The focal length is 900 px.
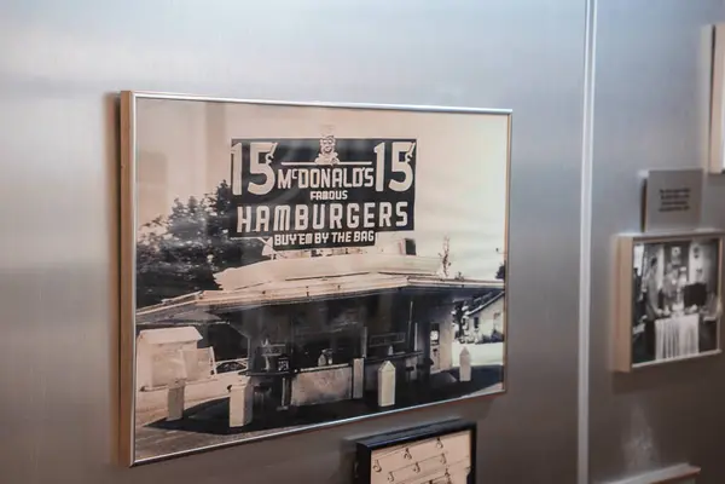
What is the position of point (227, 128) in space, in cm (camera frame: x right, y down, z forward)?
(-19, -16, 125)

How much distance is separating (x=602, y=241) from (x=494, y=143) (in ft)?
1.15

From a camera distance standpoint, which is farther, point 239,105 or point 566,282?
point 566,282

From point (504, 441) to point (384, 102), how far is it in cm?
66

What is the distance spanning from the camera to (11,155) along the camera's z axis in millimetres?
1104

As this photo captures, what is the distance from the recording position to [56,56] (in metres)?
1.13

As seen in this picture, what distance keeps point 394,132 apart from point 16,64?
568 millimetres

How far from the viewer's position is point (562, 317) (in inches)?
66.6

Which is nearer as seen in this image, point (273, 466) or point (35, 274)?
point (35, 274)

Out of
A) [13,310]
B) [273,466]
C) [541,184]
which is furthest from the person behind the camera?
[541,184]

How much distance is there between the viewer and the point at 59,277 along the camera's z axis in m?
1.15

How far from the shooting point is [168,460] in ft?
4.10

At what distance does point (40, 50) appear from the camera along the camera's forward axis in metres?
1.12

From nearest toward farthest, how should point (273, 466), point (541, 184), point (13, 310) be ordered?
point (13, 310) → point (273, 466) → point (541, 184)

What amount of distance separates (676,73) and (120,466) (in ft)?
4.25

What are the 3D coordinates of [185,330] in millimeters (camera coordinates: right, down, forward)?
(-243, 122, 1240)

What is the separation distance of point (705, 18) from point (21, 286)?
1.42 metres

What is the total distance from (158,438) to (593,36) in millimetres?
1062

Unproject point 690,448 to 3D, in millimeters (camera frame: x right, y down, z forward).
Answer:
(702, 441, 1934)

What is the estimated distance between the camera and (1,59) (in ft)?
3.59

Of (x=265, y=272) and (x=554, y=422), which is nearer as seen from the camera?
(x=265, y=272)

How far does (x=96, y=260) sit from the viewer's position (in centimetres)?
117

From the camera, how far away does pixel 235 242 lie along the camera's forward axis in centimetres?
128
